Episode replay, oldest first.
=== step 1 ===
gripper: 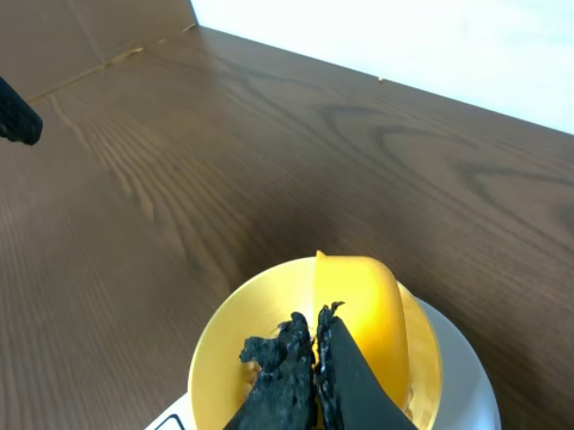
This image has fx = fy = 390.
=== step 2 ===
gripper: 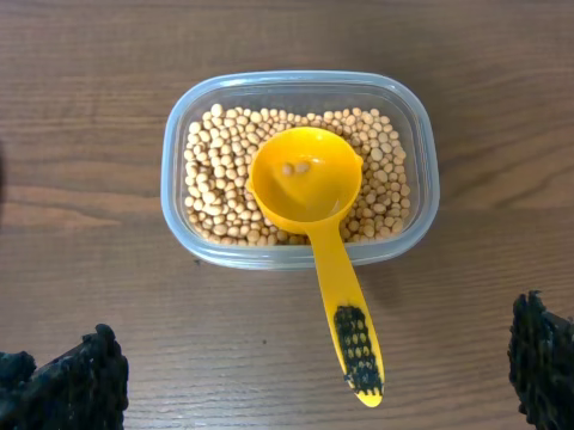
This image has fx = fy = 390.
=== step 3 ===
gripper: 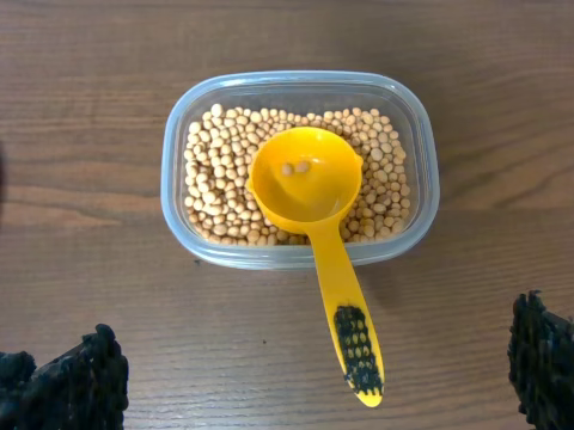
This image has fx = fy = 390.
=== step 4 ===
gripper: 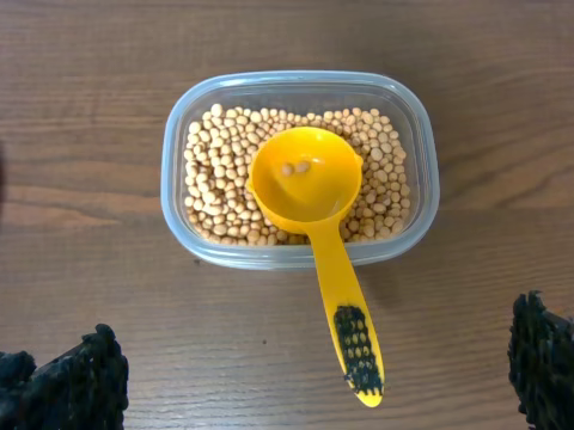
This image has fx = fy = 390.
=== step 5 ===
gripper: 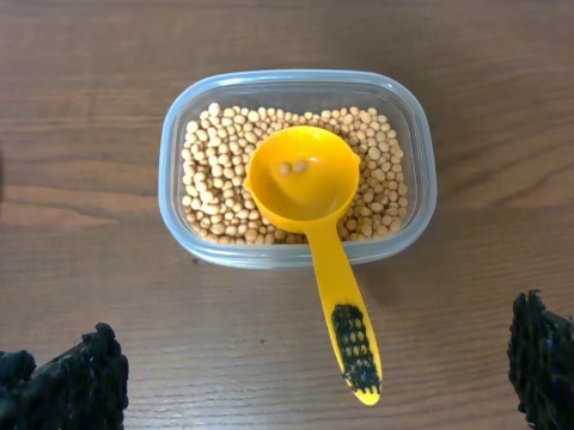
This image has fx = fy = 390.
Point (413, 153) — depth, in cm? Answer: 23.9 cm
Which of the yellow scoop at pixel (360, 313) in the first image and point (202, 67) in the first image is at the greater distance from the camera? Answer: point (202, 67) in the first image
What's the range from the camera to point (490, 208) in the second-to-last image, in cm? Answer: 30.0 cm
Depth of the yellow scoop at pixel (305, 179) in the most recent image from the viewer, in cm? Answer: 25.4 cm
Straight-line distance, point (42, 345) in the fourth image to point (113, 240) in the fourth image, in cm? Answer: 8.4 cm
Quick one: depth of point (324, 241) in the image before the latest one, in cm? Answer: 20.9 cm
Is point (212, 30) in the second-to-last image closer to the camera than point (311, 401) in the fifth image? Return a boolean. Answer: false
